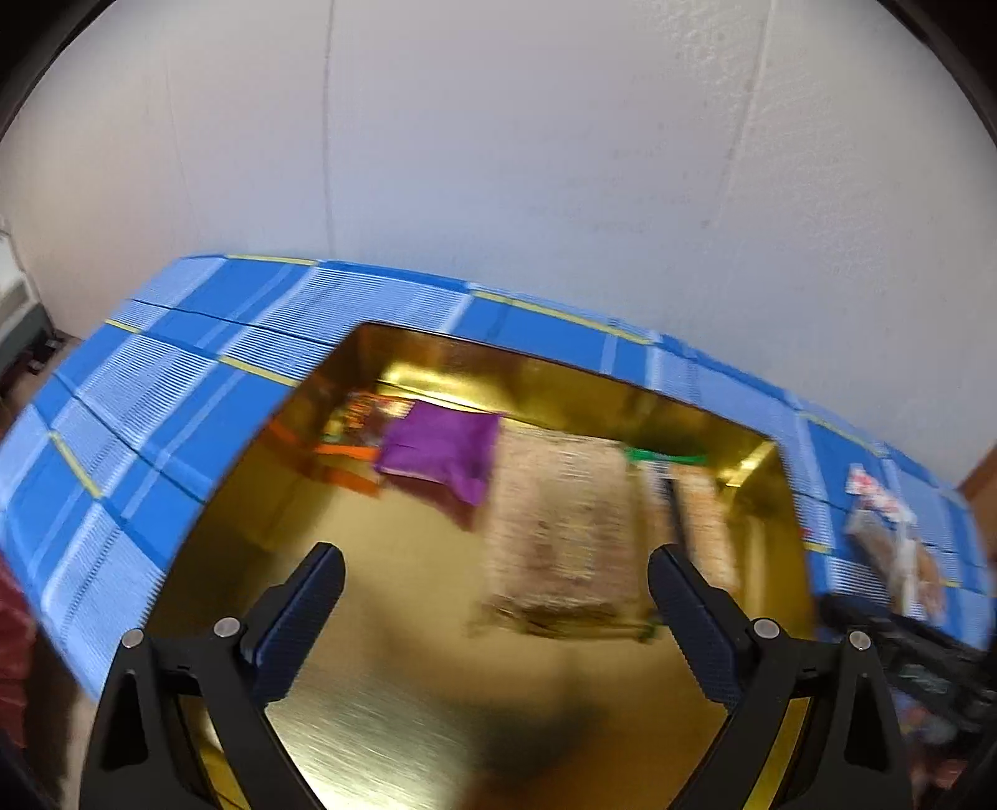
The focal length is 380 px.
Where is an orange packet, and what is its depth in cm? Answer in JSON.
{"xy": [358, 429], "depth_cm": 20.3}
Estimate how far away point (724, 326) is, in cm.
33.3
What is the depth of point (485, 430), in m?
0.206
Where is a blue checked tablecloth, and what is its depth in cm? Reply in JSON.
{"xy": [186, 373], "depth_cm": 24.6}
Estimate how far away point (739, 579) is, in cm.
17.9
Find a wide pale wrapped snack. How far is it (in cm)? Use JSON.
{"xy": [561, 530], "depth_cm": 17.3}
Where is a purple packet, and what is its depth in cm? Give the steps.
Location: (439, 451)
Opposite edges: (382, 437), (492, 463)
Size in pixels = √((492 − 382)² + (463 − 437)²) = 113 px
Physical size ≈ 6.1 cm
Distance = focal length × physical size ÷ size in pixels = 380 × 6.1 ÷ 113 = 20.5 cm
